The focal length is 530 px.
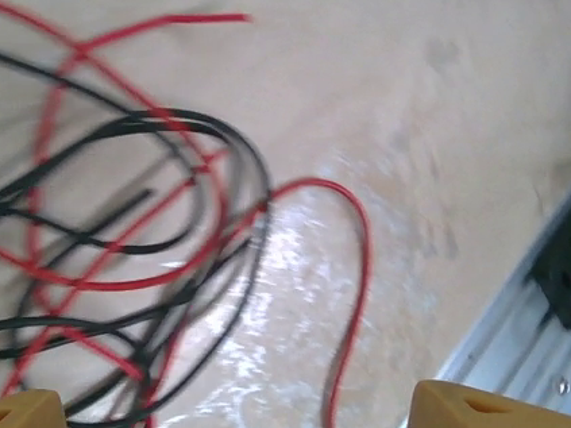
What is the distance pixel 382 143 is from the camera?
0.860ft

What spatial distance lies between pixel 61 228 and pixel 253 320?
0.291 ft

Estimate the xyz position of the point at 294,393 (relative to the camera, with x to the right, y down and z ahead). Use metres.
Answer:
(0.004, 0.080, 0.234)

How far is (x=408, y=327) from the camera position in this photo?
271mm

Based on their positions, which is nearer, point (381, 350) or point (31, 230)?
point (31, 230)

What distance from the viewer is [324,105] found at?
0.24 meters

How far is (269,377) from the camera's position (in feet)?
0.75

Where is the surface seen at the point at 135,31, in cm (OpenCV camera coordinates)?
(-5.8, -7.0, 19.7)

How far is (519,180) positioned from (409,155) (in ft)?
0.28

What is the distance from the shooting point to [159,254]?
202mm

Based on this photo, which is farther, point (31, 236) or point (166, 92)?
point (166, 92)

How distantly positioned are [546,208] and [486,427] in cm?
28.6

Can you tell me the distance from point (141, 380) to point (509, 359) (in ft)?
0.71

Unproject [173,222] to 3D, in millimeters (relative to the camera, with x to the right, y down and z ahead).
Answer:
(-44, 3, 205)

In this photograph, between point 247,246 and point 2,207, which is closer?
point 2,207

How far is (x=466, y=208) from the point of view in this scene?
0.29 m

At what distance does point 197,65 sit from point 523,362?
0.25 meters

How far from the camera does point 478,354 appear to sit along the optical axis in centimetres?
29.8

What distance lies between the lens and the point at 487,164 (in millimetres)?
303

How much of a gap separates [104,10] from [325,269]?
143mm

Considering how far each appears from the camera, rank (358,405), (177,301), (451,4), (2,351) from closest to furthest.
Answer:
(2,351), (177,301), (358,405), (451,4)

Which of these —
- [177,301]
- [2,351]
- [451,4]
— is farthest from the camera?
[451,4]

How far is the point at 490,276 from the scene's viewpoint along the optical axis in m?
0.30
